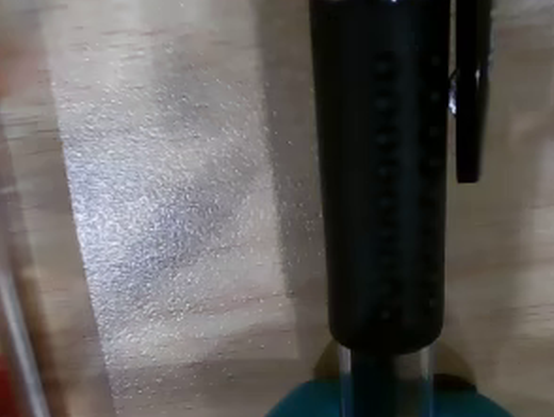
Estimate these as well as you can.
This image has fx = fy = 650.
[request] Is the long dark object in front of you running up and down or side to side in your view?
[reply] Up and down
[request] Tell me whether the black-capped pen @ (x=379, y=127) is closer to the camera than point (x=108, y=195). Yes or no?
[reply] yes
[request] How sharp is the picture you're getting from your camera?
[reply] Soft and somewhat blurry
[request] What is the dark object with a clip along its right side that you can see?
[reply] It looks like part of a black pen or marker.
